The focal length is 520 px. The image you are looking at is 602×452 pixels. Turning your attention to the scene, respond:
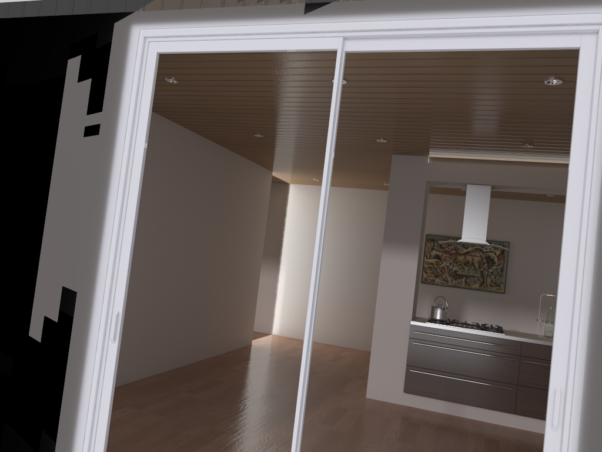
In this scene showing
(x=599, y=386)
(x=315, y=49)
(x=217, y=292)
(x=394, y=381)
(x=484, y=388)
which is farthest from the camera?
(x=217, y=292)

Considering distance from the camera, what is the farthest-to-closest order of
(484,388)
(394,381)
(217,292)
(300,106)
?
1. (217,292)
2. (394,381)
3. (484,388)
4. (300,106)

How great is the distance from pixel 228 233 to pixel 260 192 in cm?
109

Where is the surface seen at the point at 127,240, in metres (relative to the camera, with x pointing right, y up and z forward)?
(-0.93, -0.08, 2.80)

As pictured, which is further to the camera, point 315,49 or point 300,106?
point 300,106

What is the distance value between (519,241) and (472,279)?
0.92 meters

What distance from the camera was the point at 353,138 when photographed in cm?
527

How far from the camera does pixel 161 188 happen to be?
5.43m

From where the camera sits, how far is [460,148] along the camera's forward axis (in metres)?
5.17

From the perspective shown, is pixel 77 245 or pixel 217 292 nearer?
pixel 77 245

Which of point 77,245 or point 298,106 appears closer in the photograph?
point 77,245

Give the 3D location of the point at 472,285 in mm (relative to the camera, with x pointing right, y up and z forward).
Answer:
(2702, -932, 8220)

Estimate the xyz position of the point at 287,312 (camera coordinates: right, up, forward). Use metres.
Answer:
(-0.23, -1.53, 9.18)

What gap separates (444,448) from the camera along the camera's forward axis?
14.4 ft

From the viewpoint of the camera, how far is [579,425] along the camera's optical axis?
2027 millimetres

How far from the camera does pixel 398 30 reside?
2.42 meters

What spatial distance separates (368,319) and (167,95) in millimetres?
5496

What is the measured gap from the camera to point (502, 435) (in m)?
4.93

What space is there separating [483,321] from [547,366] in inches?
121

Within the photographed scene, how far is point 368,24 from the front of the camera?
8.04 feet

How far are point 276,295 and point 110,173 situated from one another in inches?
261

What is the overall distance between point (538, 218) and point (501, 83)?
210 inches

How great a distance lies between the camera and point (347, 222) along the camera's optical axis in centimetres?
897
